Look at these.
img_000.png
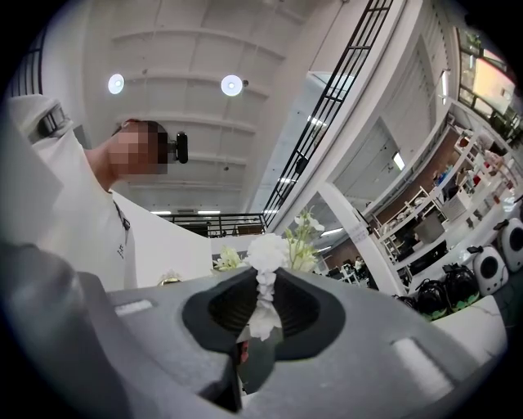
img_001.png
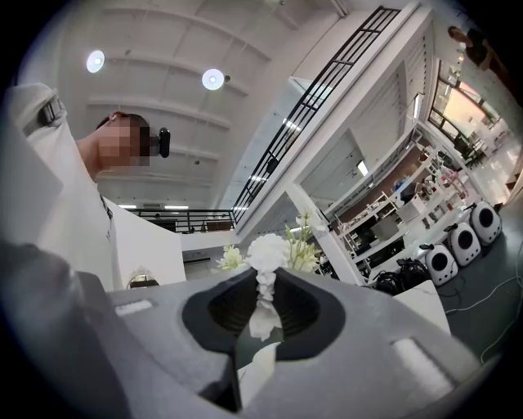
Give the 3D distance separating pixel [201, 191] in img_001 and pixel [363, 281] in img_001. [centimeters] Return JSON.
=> {"result_cm": 708}
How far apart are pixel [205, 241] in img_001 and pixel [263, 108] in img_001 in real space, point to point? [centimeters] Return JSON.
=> {"result_cm": 436}
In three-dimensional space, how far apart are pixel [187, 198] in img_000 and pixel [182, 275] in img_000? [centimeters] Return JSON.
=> {"result_cm": 568}
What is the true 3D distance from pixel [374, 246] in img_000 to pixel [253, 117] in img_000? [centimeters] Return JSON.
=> {"result_cm": 531}
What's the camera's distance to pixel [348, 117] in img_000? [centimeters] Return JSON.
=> {"result_cm": 142}
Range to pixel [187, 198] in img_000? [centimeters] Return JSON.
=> {"result_cm": 585}
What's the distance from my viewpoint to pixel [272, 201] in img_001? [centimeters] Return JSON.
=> {"result_cm": 263}
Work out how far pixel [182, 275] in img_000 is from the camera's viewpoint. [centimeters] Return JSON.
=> {"result_cm": 122}
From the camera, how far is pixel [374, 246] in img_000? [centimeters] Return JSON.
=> {"result_cm": 123}
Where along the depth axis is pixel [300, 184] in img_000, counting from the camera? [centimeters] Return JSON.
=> {"result_cm": 238}
